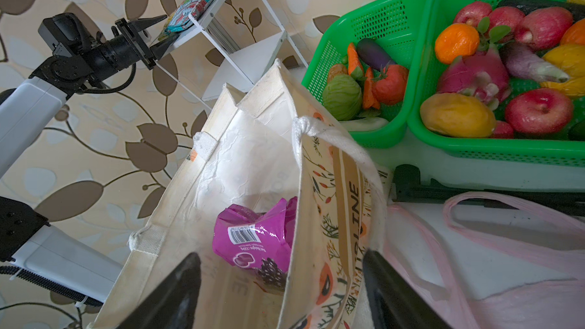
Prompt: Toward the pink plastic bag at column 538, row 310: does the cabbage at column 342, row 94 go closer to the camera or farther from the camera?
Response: closer

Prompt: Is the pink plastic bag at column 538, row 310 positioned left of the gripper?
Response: no

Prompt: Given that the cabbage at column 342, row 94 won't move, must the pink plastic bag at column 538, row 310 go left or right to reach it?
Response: left

